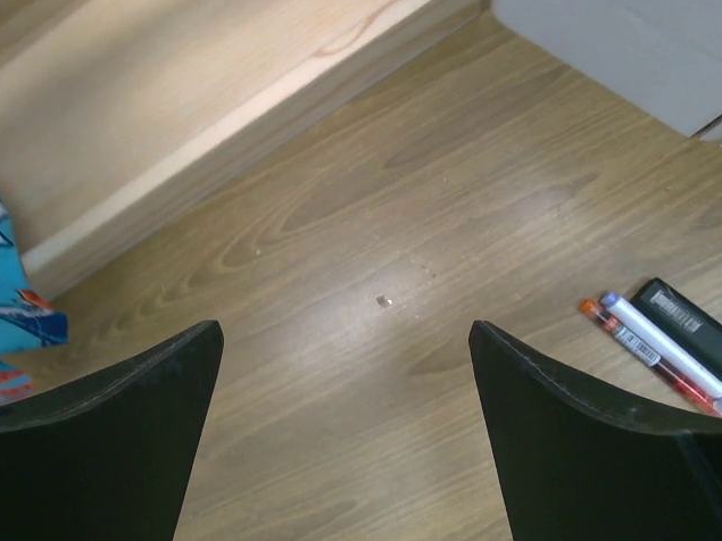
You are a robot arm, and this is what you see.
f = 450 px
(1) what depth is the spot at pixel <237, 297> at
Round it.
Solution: 14 inches.
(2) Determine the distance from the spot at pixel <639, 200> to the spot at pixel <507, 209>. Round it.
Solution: 3 inches.
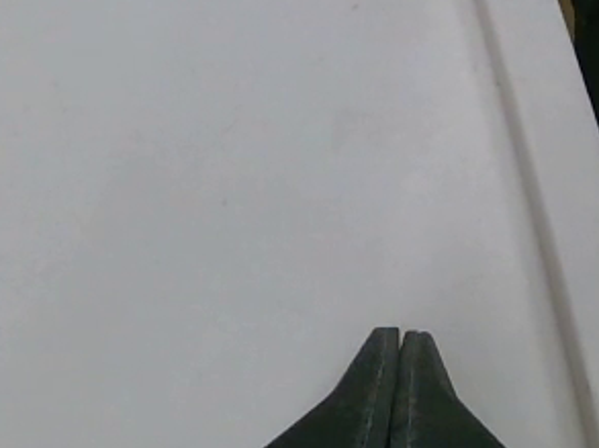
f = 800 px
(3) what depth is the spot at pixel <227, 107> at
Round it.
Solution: 7 inches.
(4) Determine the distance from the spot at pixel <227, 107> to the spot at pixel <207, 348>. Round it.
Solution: 2 inches.
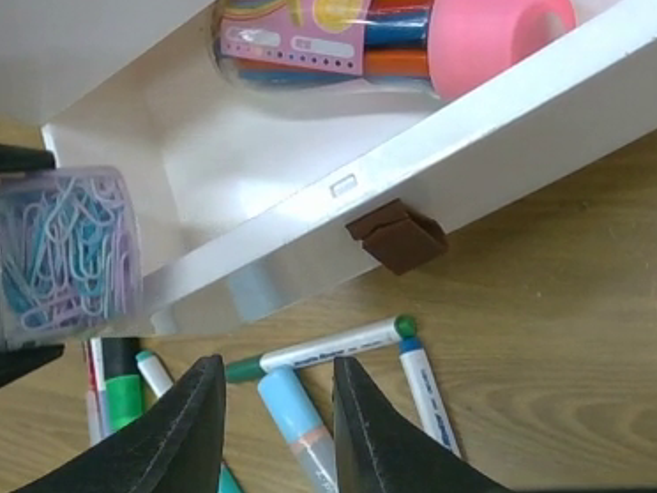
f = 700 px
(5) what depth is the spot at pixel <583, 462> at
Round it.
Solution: 12 inches.
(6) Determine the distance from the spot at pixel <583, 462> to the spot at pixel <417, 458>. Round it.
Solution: 10 inches.
